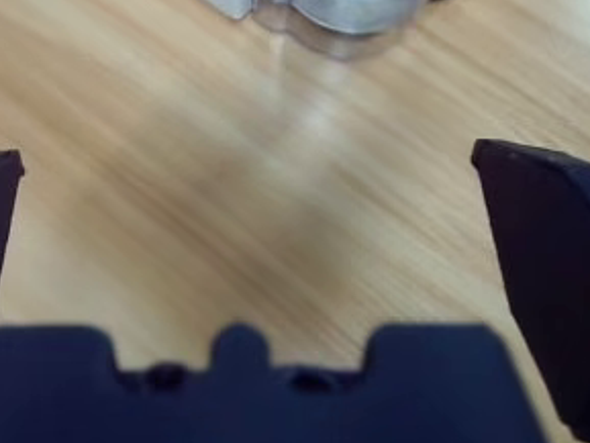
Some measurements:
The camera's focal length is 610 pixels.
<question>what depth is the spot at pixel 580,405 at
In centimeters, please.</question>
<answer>around 8.9 centimeters</answer>
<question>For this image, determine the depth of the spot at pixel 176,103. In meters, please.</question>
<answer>around 0.276 meters</answer>
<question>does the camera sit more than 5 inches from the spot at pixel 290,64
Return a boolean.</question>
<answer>true</answer>
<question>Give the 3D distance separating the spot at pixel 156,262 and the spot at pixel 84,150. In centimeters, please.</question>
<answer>around 6.2 centimeters</answer>
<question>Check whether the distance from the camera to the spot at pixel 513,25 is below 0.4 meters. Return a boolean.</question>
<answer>true</answer>
